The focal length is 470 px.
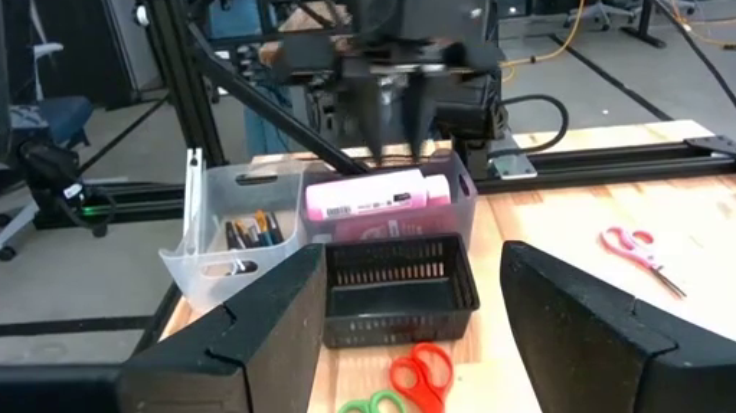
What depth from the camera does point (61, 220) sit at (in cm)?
68.9

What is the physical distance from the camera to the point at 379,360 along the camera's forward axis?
0.430m

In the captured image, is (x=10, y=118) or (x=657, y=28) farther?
(x=657, y=28)

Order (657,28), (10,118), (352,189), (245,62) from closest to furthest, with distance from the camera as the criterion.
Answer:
(352,189)
(10,118)
(245,62)
(657,28)

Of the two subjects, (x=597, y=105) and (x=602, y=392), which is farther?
(x=597, y=105)

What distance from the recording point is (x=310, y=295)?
0.289 feet

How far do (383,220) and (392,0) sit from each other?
0.825 ft

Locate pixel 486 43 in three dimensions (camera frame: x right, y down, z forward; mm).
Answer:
(97, -133, 375)

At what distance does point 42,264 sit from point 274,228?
200.6 centimetres

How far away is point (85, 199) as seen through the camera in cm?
70.0

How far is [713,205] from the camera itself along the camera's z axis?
0.566 m

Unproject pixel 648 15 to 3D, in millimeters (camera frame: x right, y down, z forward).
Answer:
(2351, -1602, 3768)

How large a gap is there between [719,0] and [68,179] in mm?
5645

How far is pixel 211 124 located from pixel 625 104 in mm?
2943

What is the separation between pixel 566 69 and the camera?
3532mm

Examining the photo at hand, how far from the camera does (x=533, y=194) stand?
634mm

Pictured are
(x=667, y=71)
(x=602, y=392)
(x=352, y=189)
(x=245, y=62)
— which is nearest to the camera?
(x=602, y=392)

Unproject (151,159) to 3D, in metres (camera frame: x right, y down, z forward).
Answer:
(-1.304, -0.290, 2.852)

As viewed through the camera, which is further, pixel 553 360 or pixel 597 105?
pixel 597 105

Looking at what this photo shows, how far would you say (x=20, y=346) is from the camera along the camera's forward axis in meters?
1.692

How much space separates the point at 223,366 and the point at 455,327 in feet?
1.255

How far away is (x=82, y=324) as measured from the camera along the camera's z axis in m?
1.746

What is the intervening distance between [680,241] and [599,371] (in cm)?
55.3
